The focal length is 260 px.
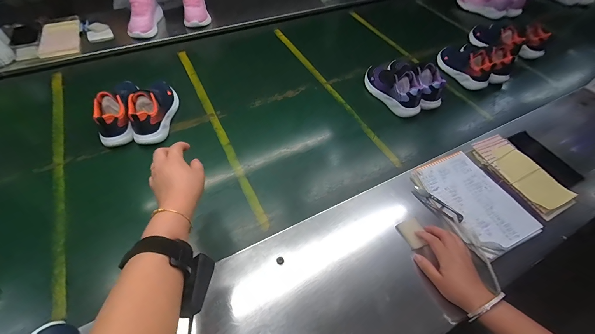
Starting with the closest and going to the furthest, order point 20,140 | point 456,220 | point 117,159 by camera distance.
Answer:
point 456,220, point 117,159, point 20,140

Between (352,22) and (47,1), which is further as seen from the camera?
(47,1)

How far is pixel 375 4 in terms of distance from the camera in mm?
1293

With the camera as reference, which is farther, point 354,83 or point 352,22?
point 352,22

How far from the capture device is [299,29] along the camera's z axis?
4.345ft

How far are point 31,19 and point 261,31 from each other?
1293mm

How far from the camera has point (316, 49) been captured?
132.4 cm

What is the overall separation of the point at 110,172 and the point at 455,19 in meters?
1.36

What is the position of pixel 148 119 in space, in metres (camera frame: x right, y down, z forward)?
(-0.336, -0.108, 0.589)

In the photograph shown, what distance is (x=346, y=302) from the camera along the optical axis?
421 mm

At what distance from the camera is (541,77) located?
2.658 ft

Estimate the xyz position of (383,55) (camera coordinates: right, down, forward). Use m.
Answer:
(0.330, -0.428, 0.998)

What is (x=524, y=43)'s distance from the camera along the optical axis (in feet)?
2.85

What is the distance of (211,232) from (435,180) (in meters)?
0.54

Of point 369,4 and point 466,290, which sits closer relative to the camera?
point 466,290

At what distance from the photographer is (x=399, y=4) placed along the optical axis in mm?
1195

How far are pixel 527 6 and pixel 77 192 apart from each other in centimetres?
163.4

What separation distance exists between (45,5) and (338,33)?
147.2 centimetres

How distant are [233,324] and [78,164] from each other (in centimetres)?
49.4

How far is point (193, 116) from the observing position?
101.9cm

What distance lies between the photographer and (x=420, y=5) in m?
1.12

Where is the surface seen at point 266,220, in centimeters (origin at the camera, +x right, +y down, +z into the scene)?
(-6.3, 10.8, 52.7)

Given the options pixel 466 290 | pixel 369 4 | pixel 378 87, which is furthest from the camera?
pixel 369 4
